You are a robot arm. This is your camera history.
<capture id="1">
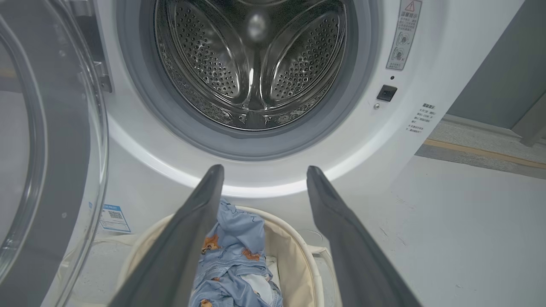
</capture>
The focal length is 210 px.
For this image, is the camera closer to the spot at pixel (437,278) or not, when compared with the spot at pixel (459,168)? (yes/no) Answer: Yes
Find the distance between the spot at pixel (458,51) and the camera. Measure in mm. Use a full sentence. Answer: The camera sees the spot at pixel (458,51) at a depth of 245 mm.
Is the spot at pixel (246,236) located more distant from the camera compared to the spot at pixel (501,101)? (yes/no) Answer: No
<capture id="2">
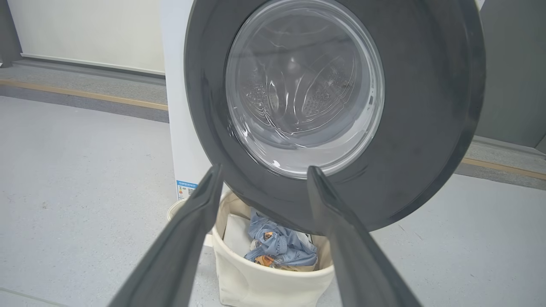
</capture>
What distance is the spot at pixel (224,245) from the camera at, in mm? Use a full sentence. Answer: The scene depth at the spot at pixel (224,245) is 401 mm.
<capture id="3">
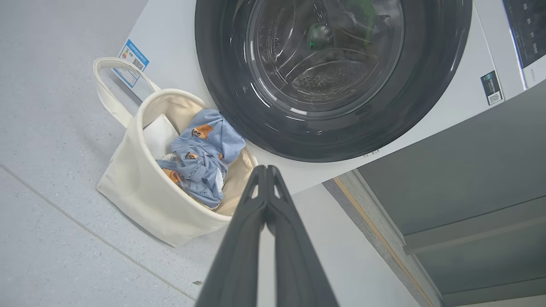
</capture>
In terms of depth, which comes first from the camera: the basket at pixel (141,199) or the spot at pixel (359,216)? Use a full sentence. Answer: Between the spot at pixel (359,216) and the basket at pixel (141,199), the nearer to the camera turns out to be the basket at pixel (141,199).
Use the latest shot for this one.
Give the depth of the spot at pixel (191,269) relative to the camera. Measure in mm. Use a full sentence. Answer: From the lens, the spot at pixel (191,269) is about 506 mm away.
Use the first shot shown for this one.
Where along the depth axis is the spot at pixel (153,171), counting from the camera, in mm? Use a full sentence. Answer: The spot at pixel (153,171) appears at a camera distance of 369 mm.
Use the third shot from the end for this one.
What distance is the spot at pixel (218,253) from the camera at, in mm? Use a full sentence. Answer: Measured from the camera, the spot at pixel (218,253) is 391 mm away.
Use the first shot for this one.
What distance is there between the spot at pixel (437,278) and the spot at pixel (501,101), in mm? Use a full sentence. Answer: A string stretched from the spot at pixel (437,278) to the spot at pixel (501,101) would measure 1332 mm.
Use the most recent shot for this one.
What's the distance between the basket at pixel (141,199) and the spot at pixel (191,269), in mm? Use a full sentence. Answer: The estimated distance from the spot at pixel (191,269) to the basket at pixel (141,199) is 230 mm.
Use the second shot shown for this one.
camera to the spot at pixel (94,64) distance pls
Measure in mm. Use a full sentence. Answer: Measured from the camera, the spot at pixel (94,64) is 1412 mm away.
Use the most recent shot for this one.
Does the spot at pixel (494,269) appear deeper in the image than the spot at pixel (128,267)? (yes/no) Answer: Yes
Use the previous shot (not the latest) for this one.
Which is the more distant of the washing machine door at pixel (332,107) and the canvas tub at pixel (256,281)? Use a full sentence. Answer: Of the washing machine door at pixel (332,107) and the canvas tub at pixel (256,281), the one sitting further away is the washing machine door.
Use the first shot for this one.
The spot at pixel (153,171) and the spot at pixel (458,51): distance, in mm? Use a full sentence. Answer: The distance separating the spot at pixel (153,171) and the spot at pixel (458,51) is roughly 486 mm.
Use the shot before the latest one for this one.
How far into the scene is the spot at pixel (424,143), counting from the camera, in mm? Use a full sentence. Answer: Along the camera's viewing axis, the spot at pixel (424,143) is 251 mm out.
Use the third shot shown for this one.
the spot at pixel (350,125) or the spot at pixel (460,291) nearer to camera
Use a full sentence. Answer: Between the spot at pixel (350,125) and the spot at pixel (460,291), the one more in the foreground is the spot at pixel (350,125).
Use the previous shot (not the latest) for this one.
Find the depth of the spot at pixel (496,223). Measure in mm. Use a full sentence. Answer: The spot at pixel (496,223) has a depth from the camera of 886 mm.
